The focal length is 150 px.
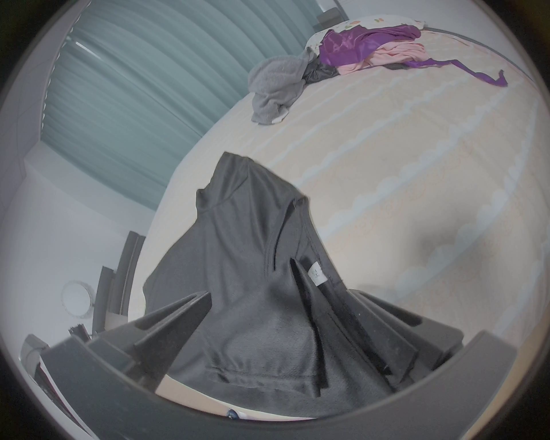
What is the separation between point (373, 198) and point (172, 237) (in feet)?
1.652

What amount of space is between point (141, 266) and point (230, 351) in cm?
86.4

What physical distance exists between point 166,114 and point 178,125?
0.178 meters

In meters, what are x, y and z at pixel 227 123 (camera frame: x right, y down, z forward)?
(-0.247, -0.503, 0.674)

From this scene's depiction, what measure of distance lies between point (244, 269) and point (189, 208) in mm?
330

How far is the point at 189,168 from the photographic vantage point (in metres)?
0.712

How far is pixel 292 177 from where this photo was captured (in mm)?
198

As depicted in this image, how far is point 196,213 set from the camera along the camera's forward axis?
350 mm

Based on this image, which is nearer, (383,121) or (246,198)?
(383,121)

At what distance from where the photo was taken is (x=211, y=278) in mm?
202

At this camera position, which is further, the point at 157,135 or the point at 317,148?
the point at 157,135

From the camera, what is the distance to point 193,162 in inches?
28.05

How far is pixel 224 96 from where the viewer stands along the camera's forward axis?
3.669ft

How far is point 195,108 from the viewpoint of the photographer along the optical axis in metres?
1.144

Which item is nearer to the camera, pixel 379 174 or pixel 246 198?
pixel 379 174

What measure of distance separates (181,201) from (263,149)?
39.7 cm

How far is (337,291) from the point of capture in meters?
0.107

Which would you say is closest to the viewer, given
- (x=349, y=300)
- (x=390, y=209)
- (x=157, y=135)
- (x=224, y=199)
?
(x=349, y=300)

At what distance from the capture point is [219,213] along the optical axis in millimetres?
262

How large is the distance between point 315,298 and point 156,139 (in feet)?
6.752

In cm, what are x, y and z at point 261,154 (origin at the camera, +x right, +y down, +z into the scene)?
(-2.4, -12.7, 27.5)

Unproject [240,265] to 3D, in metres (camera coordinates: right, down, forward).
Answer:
(-0.043, 0.058, 0.179)

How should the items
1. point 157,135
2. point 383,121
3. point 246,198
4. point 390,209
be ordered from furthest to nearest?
point 157,135
point 246,198
point 383,121
point 390,209
